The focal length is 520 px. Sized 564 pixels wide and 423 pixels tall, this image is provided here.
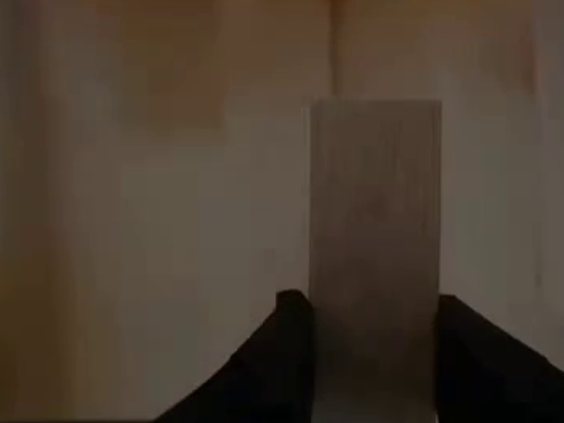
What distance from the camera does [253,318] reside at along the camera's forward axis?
21.2cm

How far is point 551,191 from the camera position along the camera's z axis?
218mm

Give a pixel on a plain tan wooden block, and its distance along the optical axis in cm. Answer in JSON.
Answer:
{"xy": [372, 261], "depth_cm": 10.8}

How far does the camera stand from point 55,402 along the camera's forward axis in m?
0.208

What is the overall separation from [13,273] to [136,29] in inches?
4.36

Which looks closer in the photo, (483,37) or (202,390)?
(202,390)

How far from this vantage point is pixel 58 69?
0.223 metres

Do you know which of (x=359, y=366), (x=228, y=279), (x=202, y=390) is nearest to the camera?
(x=202, y=390)

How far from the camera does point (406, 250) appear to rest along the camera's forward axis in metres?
0.105

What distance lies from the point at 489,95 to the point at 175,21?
0.138m

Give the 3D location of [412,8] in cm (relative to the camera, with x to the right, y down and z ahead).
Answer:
(5.8, -8.9, 22.6)

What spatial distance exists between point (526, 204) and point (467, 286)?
0.045 meters

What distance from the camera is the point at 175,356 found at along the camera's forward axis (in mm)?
210

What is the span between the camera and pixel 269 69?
223mm

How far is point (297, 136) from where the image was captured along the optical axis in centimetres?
22.0

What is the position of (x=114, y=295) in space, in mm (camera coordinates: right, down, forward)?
(-66, 34, 213)

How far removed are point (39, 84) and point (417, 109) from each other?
17.5 cm

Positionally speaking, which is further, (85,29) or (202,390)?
(85,29)
